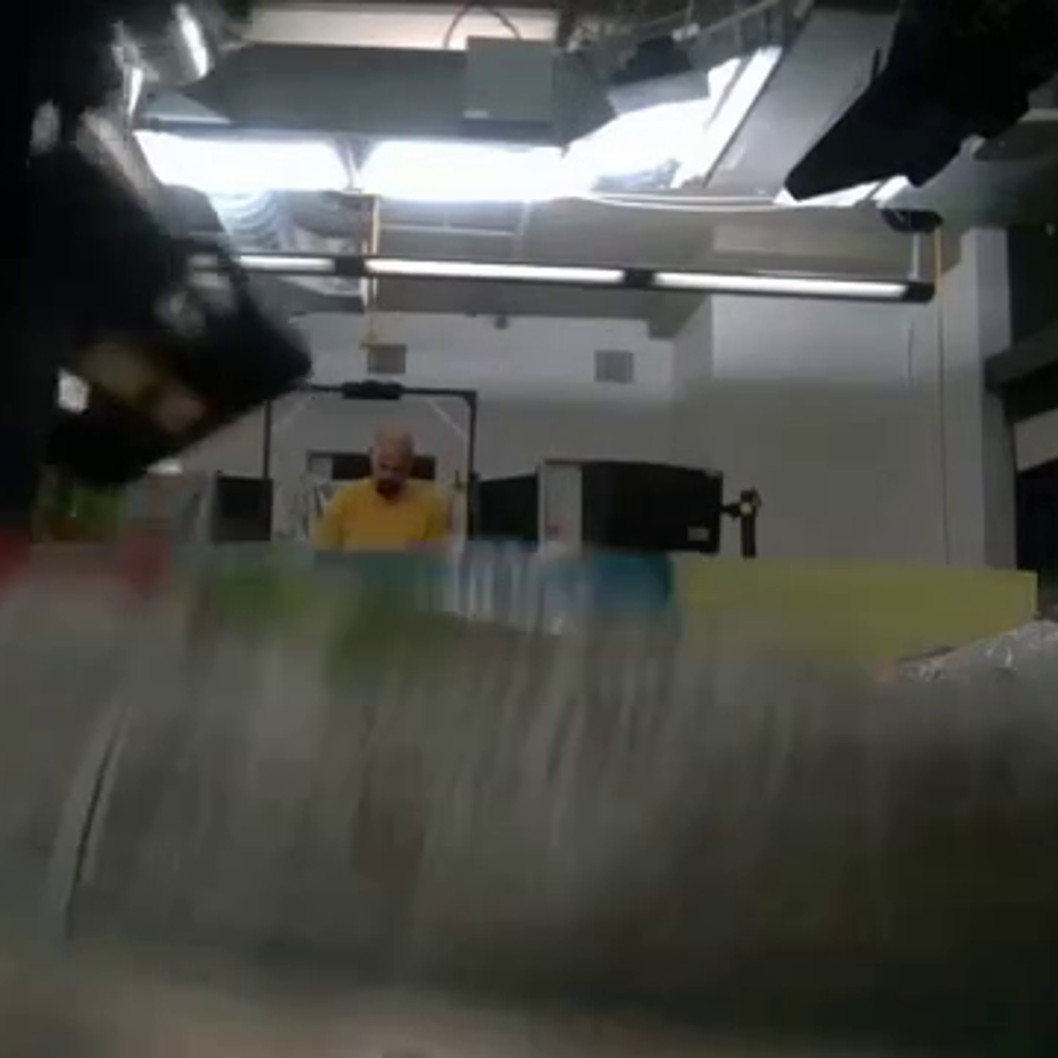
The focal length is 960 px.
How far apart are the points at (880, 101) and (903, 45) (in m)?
0.022
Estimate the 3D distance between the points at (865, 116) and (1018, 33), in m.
0.062
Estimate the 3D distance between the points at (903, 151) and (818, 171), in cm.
3.4
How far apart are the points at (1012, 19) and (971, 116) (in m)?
0.037
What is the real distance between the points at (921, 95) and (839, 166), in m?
0.041
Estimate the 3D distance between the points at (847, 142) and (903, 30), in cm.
4.6
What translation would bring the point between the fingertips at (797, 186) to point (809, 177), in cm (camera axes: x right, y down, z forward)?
0.2, -0.1, -0.9
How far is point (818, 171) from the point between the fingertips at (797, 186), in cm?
1.2
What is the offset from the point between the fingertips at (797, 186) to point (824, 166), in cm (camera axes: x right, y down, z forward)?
0.7, -0.5, -1.2
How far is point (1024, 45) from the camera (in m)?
0.393
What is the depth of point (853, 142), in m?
0.417
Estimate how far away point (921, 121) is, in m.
0.406
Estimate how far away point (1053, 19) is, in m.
0.333
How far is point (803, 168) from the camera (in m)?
0.426
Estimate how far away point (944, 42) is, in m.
0.385
